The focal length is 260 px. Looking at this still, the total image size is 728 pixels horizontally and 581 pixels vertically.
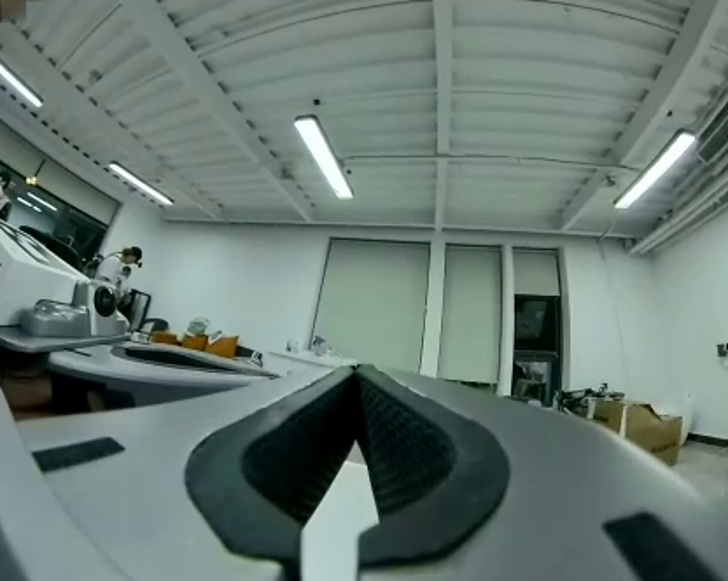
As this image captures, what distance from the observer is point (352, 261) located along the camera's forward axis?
403.1 centimetres

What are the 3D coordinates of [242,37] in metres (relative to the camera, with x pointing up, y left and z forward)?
(1.835, 0.921, 1.297)

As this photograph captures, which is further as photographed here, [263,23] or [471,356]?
[471,356]

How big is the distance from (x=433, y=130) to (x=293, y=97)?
132.0 cm

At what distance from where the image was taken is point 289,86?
5.792 feet

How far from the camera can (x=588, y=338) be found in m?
2.944

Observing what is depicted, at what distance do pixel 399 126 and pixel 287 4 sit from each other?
4.545 ft

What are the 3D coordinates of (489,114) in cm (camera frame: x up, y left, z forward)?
(144.3, -108.9, 180.6)

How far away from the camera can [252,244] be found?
14.357 feet

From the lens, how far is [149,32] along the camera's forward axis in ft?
3.258

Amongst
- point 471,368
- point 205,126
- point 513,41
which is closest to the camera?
point 513,41

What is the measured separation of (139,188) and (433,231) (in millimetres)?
5546

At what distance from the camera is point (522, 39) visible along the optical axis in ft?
3.611

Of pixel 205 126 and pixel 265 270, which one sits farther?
pixel 265 270

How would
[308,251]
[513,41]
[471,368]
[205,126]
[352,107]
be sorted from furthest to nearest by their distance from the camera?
[308,251]
[471,368]
[205,126]
[352,107]
[513,41]

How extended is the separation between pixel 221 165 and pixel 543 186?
4.160 m

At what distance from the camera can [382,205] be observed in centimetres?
360.7

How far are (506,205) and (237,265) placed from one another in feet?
14.244

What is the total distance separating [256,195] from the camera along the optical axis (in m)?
3.783

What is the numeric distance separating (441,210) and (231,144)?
2.743 m

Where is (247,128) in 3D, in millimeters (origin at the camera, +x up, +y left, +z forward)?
(1635, 1220, 2259)

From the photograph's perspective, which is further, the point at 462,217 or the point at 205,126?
the point at 462,217

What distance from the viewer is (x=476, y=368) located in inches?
135.56
